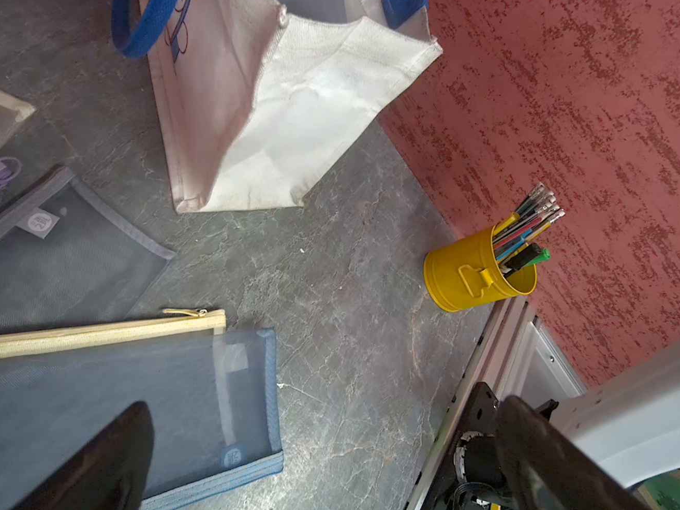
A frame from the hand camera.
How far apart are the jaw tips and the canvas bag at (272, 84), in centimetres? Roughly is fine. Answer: 19
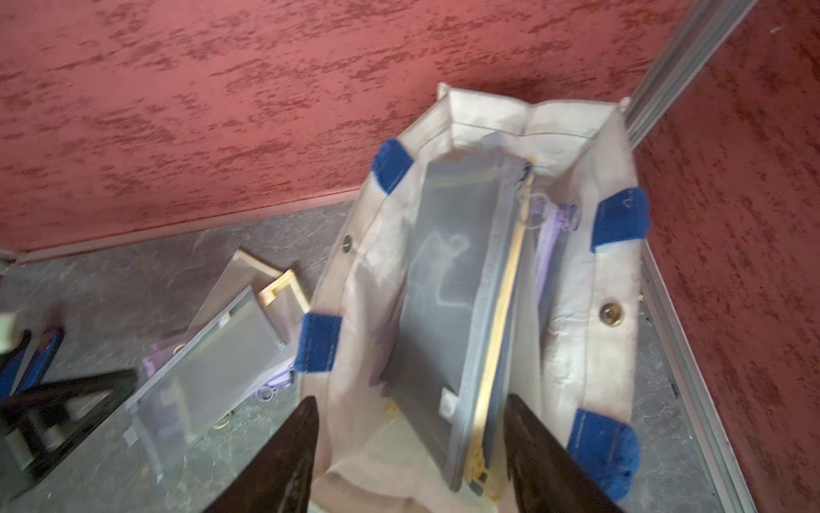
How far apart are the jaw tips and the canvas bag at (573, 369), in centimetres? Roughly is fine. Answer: 16
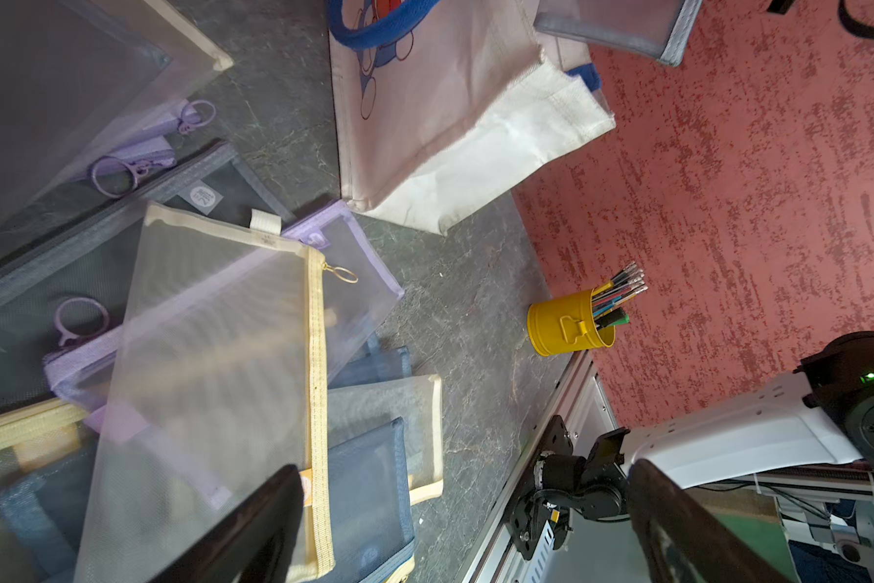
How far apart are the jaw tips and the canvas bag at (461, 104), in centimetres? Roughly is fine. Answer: 25
